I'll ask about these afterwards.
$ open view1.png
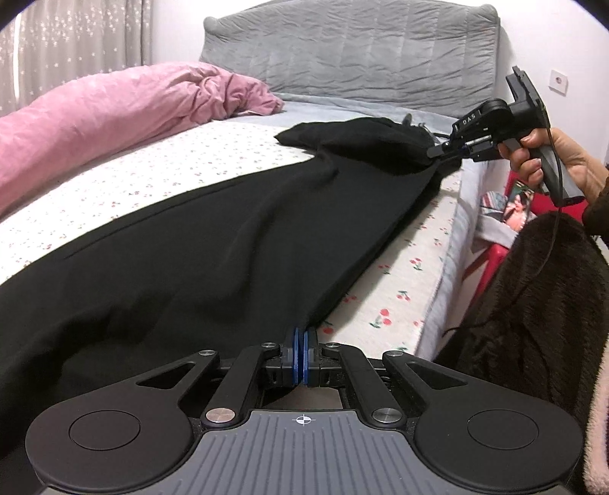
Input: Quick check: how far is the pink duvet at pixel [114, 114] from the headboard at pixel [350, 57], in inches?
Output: 40.4 in
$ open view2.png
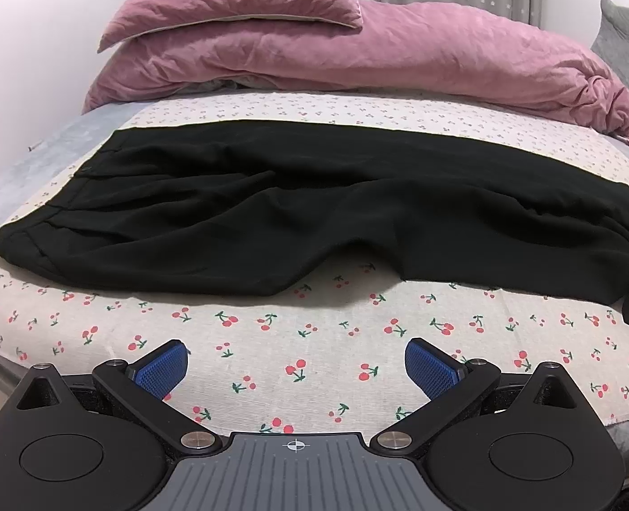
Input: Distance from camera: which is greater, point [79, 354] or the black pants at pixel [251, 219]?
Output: the black pants at pixel [251, 219]
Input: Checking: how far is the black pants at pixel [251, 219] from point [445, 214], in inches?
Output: 7.1 in
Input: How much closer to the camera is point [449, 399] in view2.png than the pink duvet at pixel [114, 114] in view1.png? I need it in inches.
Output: 17.7 in
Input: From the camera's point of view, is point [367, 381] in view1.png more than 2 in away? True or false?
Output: true
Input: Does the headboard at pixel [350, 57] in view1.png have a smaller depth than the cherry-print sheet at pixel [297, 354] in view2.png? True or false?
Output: false
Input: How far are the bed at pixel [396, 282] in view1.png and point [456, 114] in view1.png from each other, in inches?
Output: 41.2 in
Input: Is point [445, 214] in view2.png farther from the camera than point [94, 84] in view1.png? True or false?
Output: false
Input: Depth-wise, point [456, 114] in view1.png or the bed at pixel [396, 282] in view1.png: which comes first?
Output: the bed at pixel [396, 282] in view1.png
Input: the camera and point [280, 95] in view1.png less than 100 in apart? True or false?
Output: true
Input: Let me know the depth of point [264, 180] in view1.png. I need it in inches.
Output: 14.5 in
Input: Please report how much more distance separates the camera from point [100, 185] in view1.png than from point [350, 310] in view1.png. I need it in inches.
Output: 8.3 in
